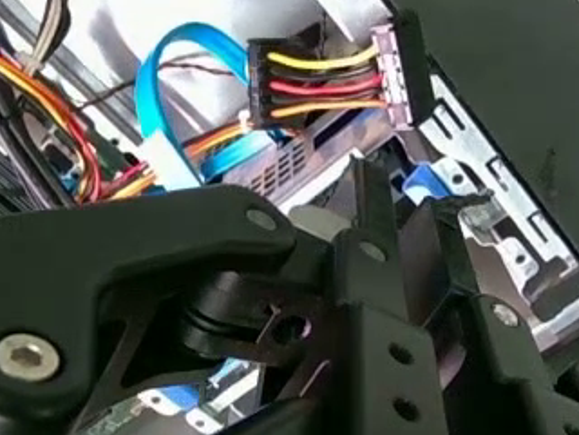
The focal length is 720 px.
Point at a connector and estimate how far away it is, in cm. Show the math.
Location: (409, 96)
Edge pixels: (395, 19), (414, 124)
Span in the image = sqrt((414 - 395)^2 + (124 - 19)^2) = 107 px
Actual span ≈ 2.3 cm
Depth = focal length * actual span / span in the image = 720 * 2.3 / 107 = 15.5 cm
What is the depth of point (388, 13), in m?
0.171
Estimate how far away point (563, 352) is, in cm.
22.6
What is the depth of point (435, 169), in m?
0.205
